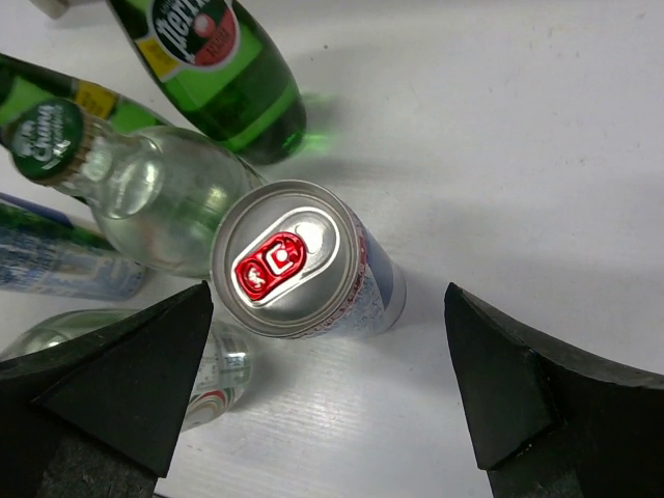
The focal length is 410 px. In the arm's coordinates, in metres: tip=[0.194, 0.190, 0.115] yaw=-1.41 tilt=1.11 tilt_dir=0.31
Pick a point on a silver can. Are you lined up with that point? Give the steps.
Silver can: at (301, 270)
Where the gripper would land if it went straight down: (326, 297)
Error right in the picture ≈ 0.000 m
Error up in the picture ≈ 0.006 m
Picture right, in the arm's axes = (cos(yaw), sin(yaw)) = (cos(-1.41), sin(-1.41)) = (0.160, -0.987)
Picture up, in the arm's axes = (-sin(yaw), cos(yaw)) = (0.987, 0.160)
Move = error right × picture right + error up × picture up = 0.000 × (0.160, -0.987) + 0.006 × (0.987, 0.160) = (0.006, 0.001) m
New position = tip + move = (0.194, 0.190) + (0.006, 0.001) = (0.200, 0.191) m
Length of the move = √(0.006² + 0.001²) = 0.006 m
Lined up (within 0.02 m)? 0.006 < 0.02, so yes
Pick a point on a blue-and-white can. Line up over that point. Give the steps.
Blue-and-white can: at (54, 256)
Where the gripper would land if it went straight down: (326, 297)
Error right in the picture ≈ -0.172 m
Error up in the picture ≈ 0.029 m
Picture right, in the arm's axes = (cos(yaw), sin(yaw)) = (cos(-1.41), sin(-1.41)) = (0.160, -0.987)
Picture up, in the arm's axes = (-sin(yaw), cos(yaw)) = (0.987, 0.160)
Move = error right × picture right + error up × picture up = -0.172 × (0.160, -0.987) + 0.029 × (0.987, 0.160) = (0.001, 0.174) m
New position = tip + move = (0.194, 0.190) + (0.001, 0.174) = (0.195, 0.364) m
Length of the move = √(0.001² + 0.174²) = 0.174 m
Lined up before the move (within 0.02 m)? 0.174 ≥ 0.02, so no
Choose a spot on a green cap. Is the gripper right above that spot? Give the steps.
Green cap: at (47, 137)
Where the gripper would land if it went straight down: (326, 297)
Error right in the picture ≈ -0.067 m
Error up in the picture ≈ 0.043 m
Picture right, in the arm's axes = (cos(yaw), sin(yaw)) = (cos(-1.41), sin(-1.41)) = (0.160, -0.987)
Picture up, in the arm's axes = (-sin(yaw), cos(yaw)) = (0.987, 0.160)
Move = error right × picture right + error up × picture up = -0.067 × (0.160, -0.987) + 0.043 × (0.987, 0.160) = (0.032, 0.073) m
New position = tip + move = (0.194, 0.190) + (0.032, 0.073) = (0.226, 0.263) m
Length of the move = √(0.032² + 0.073²) = 0.080 m
Lined up (within 0.02 m)? 0.080 ≥ 0.02, so no
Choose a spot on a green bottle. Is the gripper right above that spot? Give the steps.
Green bottle: at (211, 57)
Where the gripper would land if it went straight down: (326, 297)
Error right in the picture ≈ -0.059 m
Error up in the picture ≈ 0.114 m
Picture right, in the arm's axes = (cos(yaw), sin(yaw)) = (cos(-1.41), sin(-1.41)) = (0.160, -0.987)
Picture up, in the arm's axes = (-sin(yaw), cos(yaw)) = (0.987, 0.160)
Move = error right × picture right + error up × picture up = -0.059 × (0.160, -0.987) + 0.114 × (0.987, 0.160) = (0.103, 0.076) m
New position = tip + move = (0.194, 0.190) + (0.103, 0.076) = (0.297, 0.266) m
Length of the move = √(0.103² + 0.076²) = 0.128 m
Lined up (within 0.02 m)? 0.128 ≥ 0.02, so no
